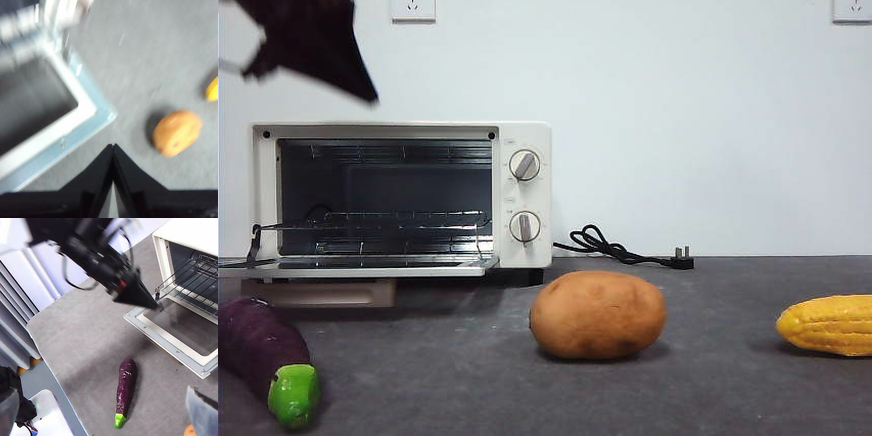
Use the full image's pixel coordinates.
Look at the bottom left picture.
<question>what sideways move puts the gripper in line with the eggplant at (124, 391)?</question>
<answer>right: 4.2 centimeters</answer>
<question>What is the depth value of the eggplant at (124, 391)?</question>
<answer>55.7 centimeters</answer>
